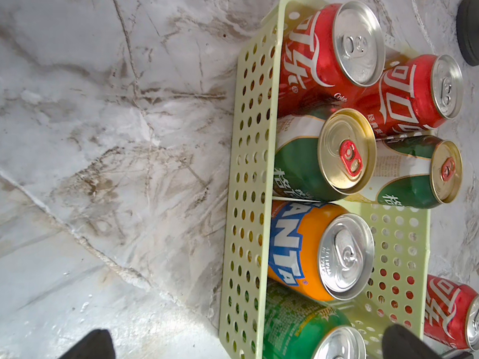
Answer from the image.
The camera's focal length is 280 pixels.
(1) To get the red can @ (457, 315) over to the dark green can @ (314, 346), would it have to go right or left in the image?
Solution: left
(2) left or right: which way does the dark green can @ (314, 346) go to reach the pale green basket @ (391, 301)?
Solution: right
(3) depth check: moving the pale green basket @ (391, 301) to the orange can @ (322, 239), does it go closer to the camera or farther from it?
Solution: closer
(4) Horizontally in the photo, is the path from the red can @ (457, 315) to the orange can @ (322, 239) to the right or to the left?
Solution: left
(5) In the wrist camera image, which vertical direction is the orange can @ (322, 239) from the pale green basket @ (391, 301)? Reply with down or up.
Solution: up
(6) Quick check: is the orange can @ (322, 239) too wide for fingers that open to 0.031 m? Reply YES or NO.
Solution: YES
